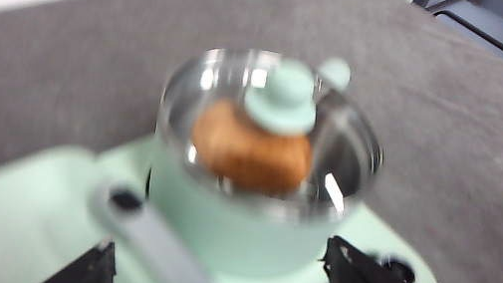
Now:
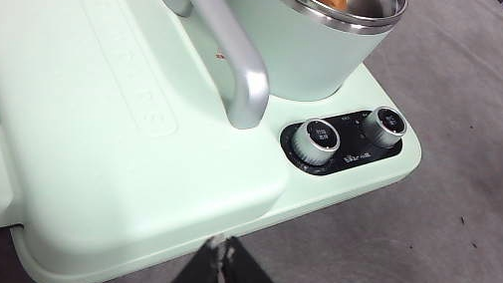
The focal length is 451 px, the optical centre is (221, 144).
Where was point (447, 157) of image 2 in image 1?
[458, 250]
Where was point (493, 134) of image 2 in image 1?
[493, 196]
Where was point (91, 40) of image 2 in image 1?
out of view
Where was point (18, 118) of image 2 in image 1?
out of view
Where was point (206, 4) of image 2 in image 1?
[153, 250]
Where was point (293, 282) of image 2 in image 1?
out of view
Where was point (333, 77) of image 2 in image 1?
[320, 247]
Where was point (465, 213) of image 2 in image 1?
out of view
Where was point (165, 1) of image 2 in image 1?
[104, 233]
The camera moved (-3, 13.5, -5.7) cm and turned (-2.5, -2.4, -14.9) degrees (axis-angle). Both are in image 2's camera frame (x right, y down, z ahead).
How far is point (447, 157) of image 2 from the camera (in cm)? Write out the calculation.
Match in image 1: (458, 250)
Lens distortion: small
Without the rotation = (458, 250) rotated by (2.5, 2.4, 14.9) degrees = (446, 292)
Parallax in y = 292 − 157 = 135 px
Pixels from centre = 292 − 144 = 148 px
Depth = (focal length × move down − pixels from centre × move ahead) ÷ parallax = (451 × 13.5 − 148 × (-5.7)) ÷ 135 = (6088.5 − (-843.6)) ÷ 135 = 6932.1 ÷ 135 = 51.3 cm
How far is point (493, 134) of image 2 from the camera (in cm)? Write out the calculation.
Match in image 1: (493, 196)
Lens distortion: small
Without the rotation = (493, 196) rotated by (2.5, 2.4, 14.9) degrees = (496, 249)
Parallax in y = 249 − 134 = 115 px
Pixels from centre = 249 − 144 = 105 px
Depth = (focal length × move down − pixels from centre × move ahead) ÷ parallax = (451 × 13.5 − 105 × (-5.7)) ÷ 115 = (6088.5 − (-598.5)) ÷ 115 = 6687 ÷ 115 = 58.1 cm
